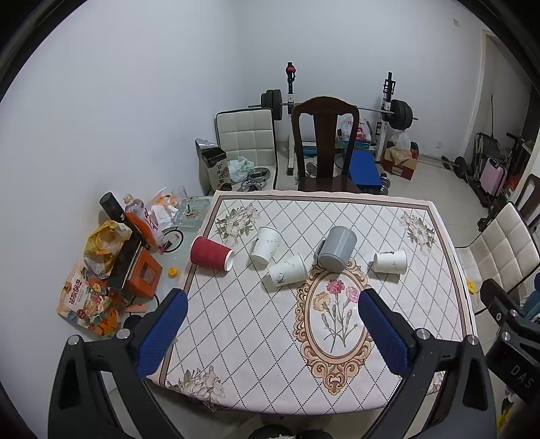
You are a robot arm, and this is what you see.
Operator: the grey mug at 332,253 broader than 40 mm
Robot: yep
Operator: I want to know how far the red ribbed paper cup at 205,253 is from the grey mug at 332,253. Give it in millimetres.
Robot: 333
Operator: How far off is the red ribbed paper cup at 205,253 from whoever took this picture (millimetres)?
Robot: 537
